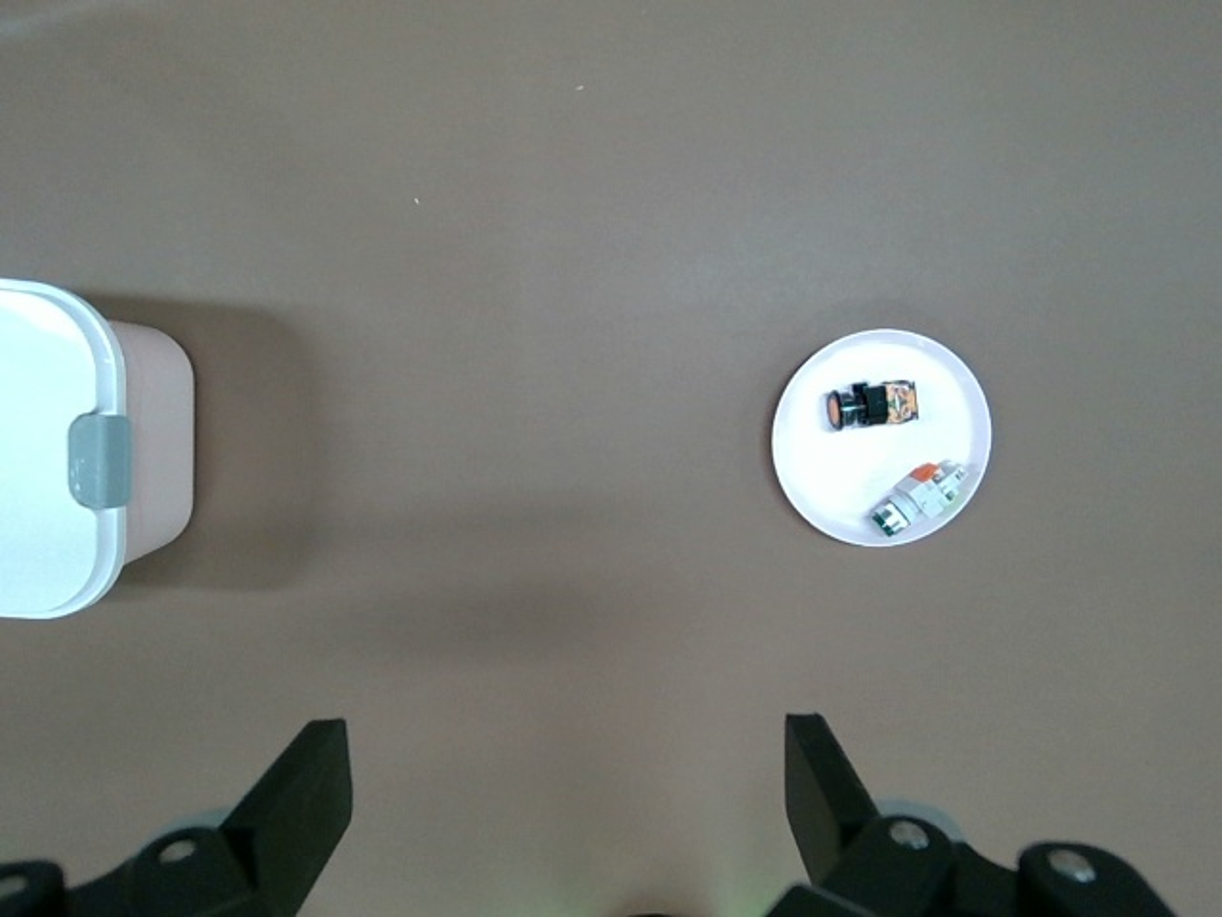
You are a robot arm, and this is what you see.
Side to side, the width of the white plate is about 184 mm.
